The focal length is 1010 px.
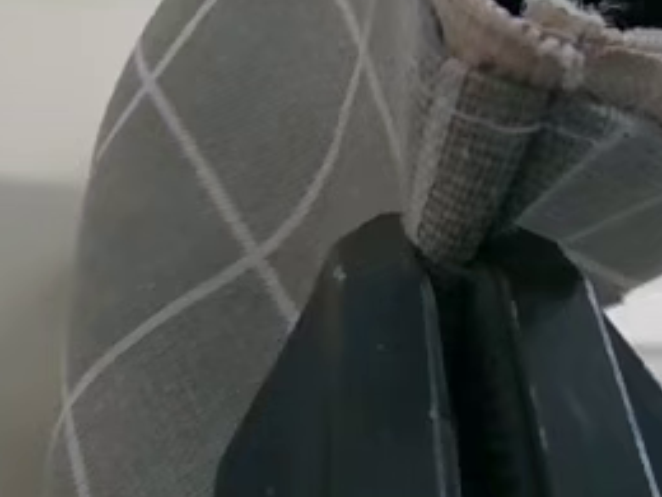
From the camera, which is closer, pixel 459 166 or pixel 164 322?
pixel 459 166

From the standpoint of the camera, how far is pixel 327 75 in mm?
126

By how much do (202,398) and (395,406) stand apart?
0.192 ft

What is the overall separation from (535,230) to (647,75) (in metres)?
0.019

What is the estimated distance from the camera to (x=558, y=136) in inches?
3.18

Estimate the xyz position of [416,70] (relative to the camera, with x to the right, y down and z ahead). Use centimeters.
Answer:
(0.7, -1.5, 8.3)

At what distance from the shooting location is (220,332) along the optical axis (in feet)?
0.409

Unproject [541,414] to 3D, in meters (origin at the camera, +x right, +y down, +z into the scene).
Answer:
(0.014, 0.011, 0.067)

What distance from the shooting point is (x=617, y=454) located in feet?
0.213

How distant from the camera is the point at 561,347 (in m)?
0.072

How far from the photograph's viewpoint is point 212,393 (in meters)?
0.121

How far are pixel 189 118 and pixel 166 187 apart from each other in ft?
0.036

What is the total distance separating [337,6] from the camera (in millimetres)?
127

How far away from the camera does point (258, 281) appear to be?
0.123m

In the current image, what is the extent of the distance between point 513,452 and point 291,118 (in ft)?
0.235

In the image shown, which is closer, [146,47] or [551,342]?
[551,342]

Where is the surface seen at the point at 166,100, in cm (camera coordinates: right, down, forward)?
(-2.5, -2.3, 15.5)

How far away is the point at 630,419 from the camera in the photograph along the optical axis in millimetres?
67

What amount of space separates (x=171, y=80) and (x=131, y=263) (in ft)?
0.100

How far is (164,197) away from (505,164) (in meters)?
0.076

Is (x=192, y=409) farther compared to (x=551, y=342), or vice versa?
(x=192, y=409)
